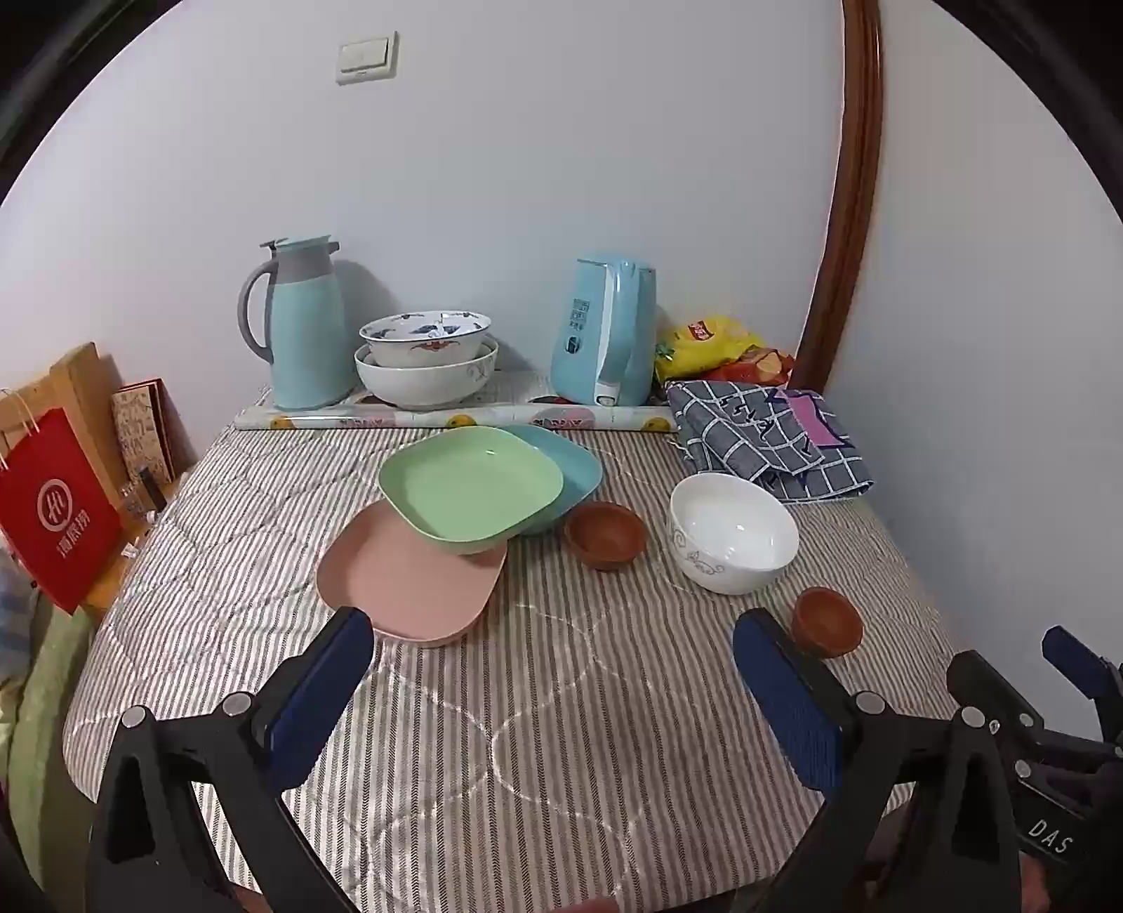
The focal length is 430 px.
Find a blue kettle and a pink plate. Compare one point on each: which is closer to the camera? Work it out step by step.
Blue kettle: pixel (609, 331), depth ≈ 46.5 cm
Pink plate: pixel (415, 576), depth ≈ 33.5 cm
Compare the depths: 33.5 < 46.5
Closer: pink plate
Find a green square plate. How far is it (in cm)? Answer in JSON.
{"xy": [472, 485], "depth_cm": 38.9}
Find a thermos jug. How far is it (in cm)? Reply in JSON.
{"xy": [304, 324], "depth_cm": 46.5}
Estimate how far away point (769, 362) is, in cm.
55.3
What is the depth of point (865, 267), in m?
0.54
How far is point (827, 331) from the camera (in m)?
0.65
